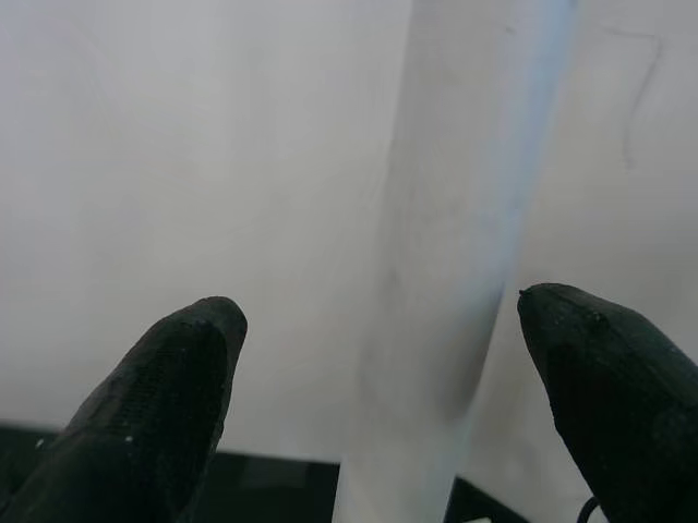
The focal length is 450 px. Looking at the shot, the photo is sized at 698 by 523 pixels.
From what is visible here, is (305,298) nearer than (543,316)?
No

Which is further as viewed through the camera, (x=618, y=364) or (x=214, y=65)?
(x=214, y=65)

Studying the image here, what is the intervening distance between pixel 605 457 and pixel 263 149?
305 mm

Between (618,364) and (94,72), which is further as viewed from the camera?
(94,72)

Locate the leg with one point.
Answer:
[470, 252]

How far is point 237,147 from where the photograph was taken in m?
0.330

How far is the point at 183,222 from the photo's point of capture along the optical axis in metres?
0.355

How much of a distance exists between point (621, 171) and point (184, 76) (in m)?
0.320

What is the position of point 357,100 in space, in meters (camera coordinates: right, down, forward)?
(0.002, -0.114, 0.312)

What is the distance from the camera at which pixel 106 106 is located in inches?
12.53

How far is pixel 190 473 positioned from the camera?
0.218 feet

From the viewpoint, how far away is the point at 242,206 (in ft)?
1.143

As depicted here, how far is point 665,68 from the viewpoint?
0.960 ft

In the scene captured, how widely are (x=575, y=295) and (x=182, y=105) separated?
12.15 inches

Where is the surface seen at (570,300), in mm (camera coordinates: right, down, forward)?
(43, 7, 87)

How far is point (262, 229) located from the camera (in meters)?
0.355

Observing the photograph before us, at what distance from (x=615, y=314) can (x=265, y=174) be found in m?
0.294

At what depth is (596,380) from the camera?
0.236ft
